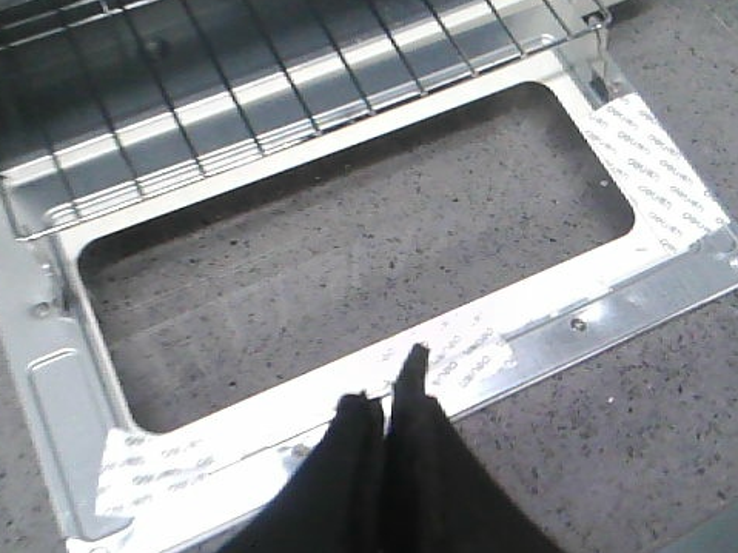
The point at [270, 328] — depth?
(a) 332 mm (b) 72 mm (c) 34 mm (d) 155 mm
(a)
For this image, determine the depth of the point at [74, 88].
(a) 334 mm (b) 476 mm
(a)
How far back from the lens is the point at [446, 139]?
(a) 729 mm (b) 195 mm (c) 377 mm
(c)
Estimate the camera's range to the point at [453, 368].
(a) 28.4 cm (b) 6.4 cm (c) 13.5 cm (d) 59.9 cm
(a)
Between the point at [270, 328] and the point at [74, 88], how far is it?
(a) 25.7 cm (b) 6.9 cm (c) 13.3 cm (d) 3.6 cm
(c)
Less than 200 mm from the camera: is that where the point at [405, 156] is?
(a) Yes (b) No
(b)
